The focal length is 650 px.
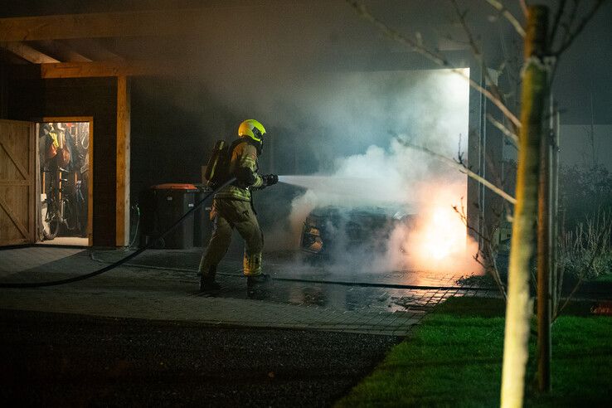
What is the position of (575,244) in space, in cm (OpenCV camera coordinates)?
(364, 54, 875)

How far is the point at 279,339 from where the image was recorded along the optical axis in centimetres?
530

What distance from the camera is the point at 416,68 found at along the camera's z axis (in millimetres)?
10992

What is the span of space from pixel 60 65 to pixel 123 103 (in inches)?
64.5

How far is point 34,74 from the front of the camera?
1273 cm

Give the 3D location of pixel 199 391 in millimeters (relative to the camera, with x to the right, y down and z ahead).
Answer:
(-641, 1131, 3904)

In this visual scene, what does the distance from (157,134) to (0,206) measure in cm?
357

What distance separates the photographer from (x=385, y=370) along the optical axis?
4.32m

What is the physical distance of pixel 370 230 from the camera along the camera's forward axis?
10320 millimetres

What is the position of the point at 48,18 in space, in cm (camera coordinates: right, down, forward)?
(-418, -301, 1053)

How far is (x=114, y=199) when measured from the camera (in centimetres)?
1247

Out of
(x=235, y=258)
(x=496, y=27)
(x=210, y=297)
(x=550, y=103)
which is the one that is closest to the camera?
(x=550, y=103)

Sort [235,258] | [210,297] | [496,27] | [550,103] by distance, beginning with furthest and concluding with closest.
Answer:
1. [235,258]
2. [496,27]
3. [210,297]
4. [550,103]

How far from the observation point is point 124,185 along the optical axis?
39.8ft

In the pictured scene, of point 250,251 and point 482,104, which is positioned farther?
point 482,104

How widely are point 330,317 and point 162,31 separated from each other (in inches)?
229

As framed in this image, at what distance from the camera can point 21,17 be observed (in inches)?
422

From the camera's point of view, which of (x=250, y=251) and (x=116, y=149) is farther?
(x=116, y=149)

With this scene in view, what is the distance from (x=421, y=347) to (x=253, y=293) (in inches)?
123

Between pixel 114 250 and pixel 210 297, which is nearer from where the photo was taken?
pixel 210 297

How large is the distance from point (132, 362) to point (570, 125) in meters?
17.5

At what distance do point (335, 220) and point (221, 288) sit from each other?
9.33ft

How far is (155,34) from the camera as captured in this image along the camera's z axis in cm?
1016
